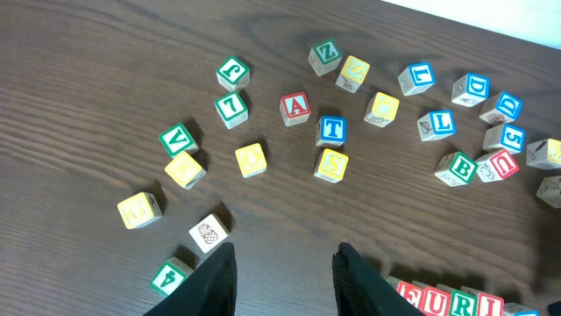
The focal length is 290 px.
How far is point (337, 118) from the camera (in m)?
0.341
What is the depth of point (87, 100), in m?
0.352
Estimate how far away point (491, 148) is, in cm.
37.0
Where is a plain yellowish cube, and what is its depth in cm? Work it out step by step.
Position in the image: (186, 171)
Edges: (173, 159), (196, 182)
Size in the image = sqrt((196 - 173)^2 + (182 - 159)^2) = 33 px
Actual size: about 3.5 cm
Distance = focal length * actual size / size in the image = 290 * 3.5 / 33 = 30.8 cm
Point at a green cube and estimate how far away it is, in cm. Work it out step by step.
Position in the image: (176, 139)
Edges: (166, 150), (190, 134)
Size in the image = sqrt((190 - 166)^2 + (150 - 134)^2) = 29 px
Actual size: about 3.2 cm
Distance = focal length * actual size / size in the image = 290 * 3.2 / 29 = 32.0 cm
